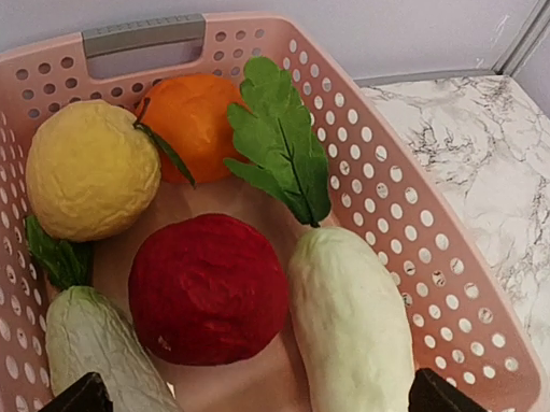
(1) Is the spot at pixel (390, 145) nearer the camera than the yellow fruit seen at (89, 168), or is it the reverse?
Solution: The yellow fruit seen at (89, 168)
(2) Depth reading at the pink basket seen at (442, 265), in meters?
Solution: 0.18 m
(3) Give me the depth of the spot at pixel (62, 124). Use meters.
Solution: 0.15 m
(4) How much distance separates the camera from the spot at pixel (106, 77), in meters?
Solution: 0.21 m
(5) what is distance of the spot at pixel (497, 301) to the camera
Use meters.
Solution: 0.15 m
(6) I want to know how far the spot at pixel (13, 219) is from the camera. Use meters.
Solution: 0.15 m
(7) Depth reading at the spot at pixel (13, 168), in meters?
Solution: 0.17 m
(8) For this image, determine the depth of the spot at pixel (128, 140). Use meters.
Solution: 0.17 m
